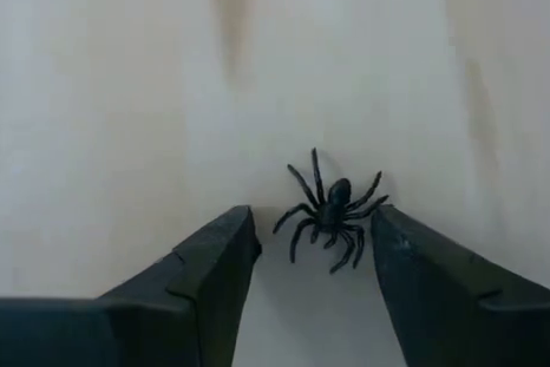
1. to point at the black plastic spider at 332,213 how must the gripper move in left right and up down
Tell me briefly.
Roughly 0.3 centimeters right and 0.9 centimeters up.
